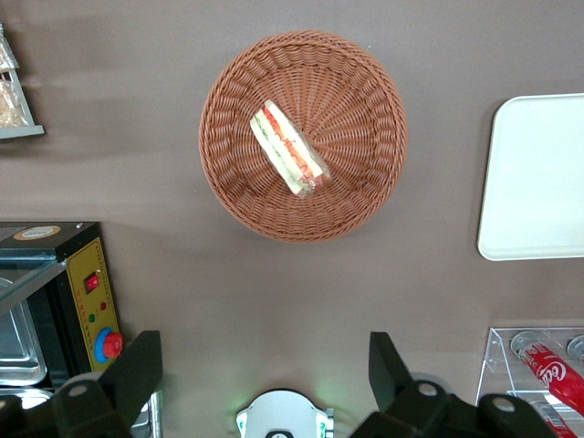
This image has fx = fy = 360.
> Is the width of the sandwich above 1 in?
Yes.
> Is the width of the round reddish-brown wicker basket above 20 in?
No.
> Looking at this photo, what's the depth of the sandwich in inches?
18.0
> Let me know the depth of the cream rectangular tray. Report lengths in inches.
22.0
